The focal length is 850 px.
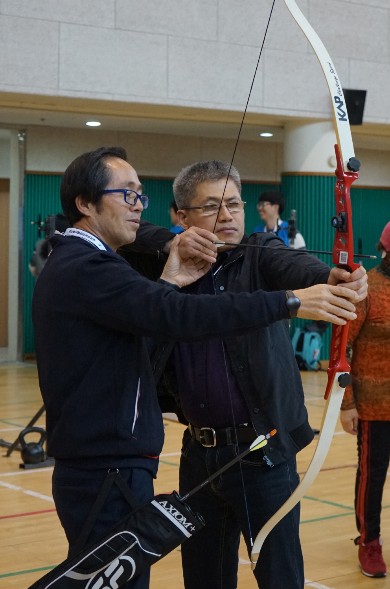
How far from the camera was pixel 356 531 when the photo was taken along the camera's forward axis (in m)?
3.83

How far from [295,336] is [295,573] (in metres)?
7.30

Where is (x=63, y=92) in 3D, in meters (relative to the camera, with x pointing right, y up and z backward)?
(-1.15, 1.77, -7.47)

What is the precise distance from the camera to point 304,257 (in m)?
1.96

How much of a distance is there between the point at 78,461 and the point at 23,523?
241 cm

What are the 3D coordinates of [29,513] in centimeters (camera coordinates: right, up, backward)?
(-79, -105, -406)

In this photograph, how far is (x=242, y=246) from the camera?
6.45 feet

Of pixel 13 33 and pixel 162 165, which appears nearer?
pixel 13 33

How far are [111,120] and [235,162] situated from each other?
230 centimetres

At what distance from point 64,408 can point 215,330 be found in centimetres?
34

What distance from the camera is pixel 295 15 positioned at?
88.2 inches

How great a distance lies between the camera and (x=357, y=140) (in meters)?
10.6

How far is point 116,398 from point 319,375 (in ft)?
24.6

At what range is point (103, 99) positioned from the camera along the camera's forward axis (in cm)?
767

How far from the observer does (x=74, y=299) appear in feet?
5.31

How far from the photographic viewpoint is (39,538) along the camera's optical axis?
3667 millimetres

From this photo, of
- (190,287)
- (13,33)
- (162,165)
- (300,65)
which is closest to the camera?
(190,287)

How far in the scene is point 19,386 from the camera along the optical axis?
26.1 ft

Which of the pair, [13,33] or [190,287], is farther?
[13,33]

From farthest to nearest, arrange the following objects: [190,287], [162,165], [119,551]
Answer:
[162,165] > [190,287] > [119,551]

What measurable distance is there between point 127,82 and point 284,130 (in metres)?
2.36

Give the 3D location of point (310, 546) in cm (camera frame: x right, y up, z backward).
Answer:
(49, -107, -359)

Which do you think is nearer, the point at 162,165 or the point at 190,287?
the point at 190,287
